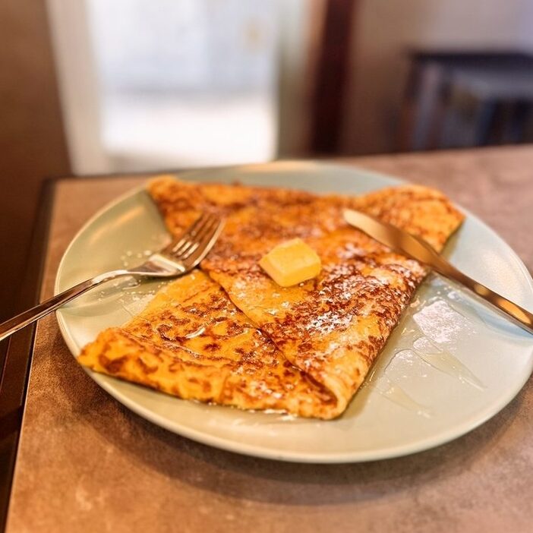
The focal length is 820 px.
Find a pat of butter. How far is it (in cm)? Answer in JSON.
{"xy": [291, 263], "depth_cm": 46.5}
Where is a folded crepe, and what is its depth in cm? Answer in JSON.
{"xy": [273, 316], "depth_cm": 43.9}
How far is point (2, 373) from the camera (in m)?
0.434
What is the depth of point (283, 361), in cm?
41.5
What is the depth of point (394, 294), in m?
0.454
